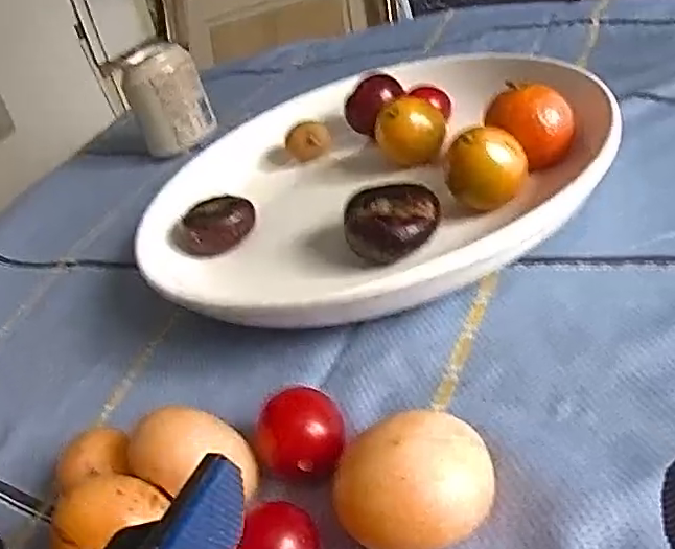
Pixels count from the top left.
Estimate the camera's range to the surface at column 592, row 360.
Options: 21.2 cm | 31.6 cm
21.2 cm
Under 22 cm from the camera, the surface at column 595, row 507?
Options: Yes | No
Yes
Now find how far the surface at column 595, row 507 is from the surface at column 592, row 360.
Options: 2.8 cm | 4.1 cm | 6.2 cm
6.2 cm
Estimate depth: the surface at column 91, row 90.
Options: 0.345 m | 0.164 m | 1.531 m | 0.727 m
1.531 m
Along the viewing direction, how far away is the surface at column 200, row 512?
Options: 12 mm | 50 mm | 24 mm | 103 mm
103 mm
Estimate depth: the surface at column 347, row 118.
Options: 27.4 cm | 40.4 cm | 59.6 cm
40.4 cm
